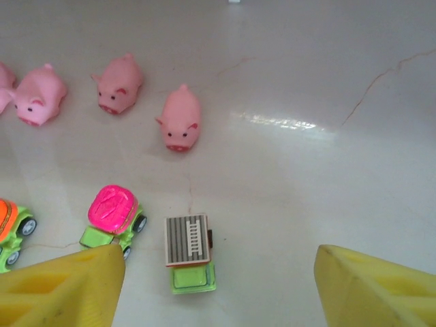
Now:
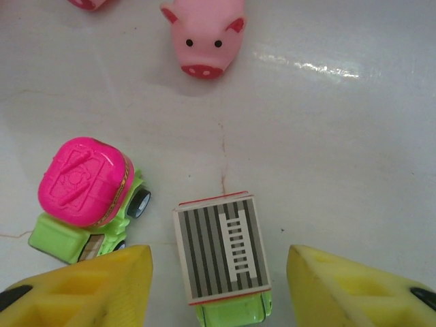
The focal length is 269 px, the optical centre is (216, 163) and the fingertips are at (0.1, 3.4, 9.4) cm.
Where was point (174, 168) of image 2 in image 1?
[161, 203]
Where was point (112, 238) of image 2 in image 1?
[124, 243]
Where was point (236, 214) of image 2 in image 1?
[195, 221]
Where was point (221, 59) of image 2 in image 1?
[187, 142]
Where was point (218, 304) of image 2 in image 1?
[181, 269]
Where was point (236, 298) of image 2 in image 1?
[190, 265]
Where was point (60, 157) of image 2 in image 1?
[100, 194]
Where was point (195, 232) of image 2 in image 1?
[173, 229]
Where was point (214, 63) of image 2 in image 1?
[183, 144]
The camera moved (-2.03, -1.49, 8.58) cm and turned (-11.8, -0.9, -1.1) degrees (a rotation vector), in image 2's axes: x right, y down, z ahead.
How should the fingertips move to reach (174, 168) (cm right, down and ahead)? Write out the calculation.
Match in image 1: (161, 203)
Lens distortion: small
With the camera's turn undone = (161, 203) rotated by (11.8, 0.9, 1.1) degrees = (166, 146)
Disparity in y = 146 − 168 = -22 px
Pixels from centre = 146 − 163 = -17 px
Depth = (focal length × move down − pixels from centre × move ahead) ÷ disparity = (269 × (-1.49) − (-17) × 8.58) ÷ (-22) = (-400.81 − (-145.86)) ÷ (-22) = -254.95 ÷ (-22) = 11.6 cm
Right of the camera = (x − centre x) × depth ÷ focal length = (174 − 216) × 11.6 ÷ 269 = -1.8 cm
Down from the camera = (y − centre y) × depth ÷ focal length = (168 − 163) × 11.6 ÷ 269 = 0.2 cm
Offset = (right, down, depth) − fingertips = (-1.8, 0.2, 11.6) − (0.1, 3.4, 9.4) = (-1.9, -3.2, 2.2) cm
Would closing now pinch that exact spot? no
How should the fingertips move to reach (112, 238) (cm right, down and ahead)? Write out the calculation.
Match in image 1: (124, 243)
Lens distortion: small
With the camera's turn undone = (124, 243) rotated by (11.8, 0.9, 1.1) degrees = (131, 184)
Disparity in y = 184 − 238 = -54 px
Pixels from centre = 184 − 163 = 21 px
Depth = (focal length × move down − pixels from centre × move ahead) ÷ disparity = (269 × (-1.49) − 21 × 8.58) ÷ (-54) = (-400.81 − 180.18) ÷ (-54) = -580.99 ÷ (-54) = 10.8 cm
Right of the camera = (x − centre x) × depth ÷ focal length = (112 − 216) × 10.8 ÷ 269 = -4.2 cm
Down from the camera = (y − centre y) × depth ÷ focal length = (238 − 163) × 10.8 ÷ 269 = 3.0 cm
Offset = (right, down, depth) − fingertips = (-4.2, 3.0, 10.8) − (0.1, 3.4, 9.4) = (-4.3, -0.4, 1.4) cm
Would closing now pinch that exact spot? maybe
